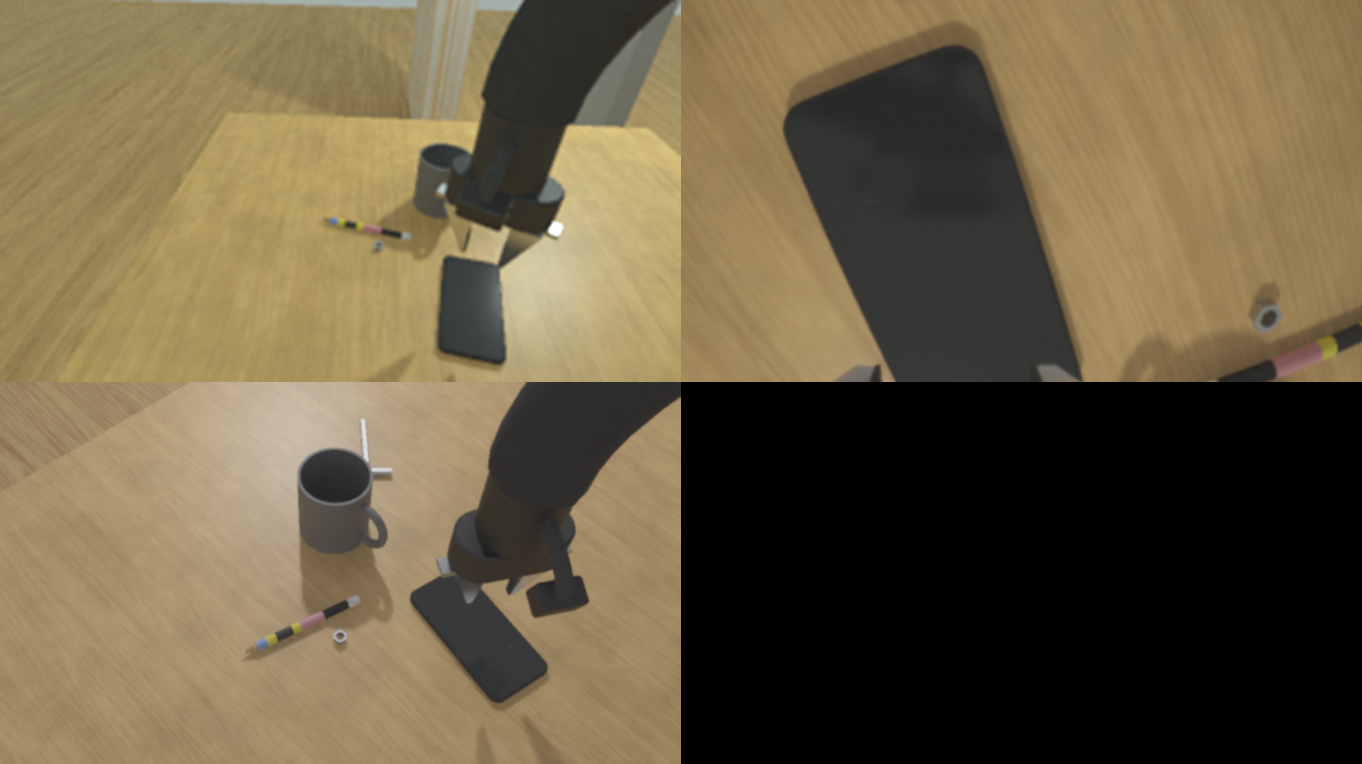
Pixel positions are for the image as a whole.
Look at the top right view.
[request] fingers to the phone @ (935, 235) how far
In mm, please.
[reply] 72
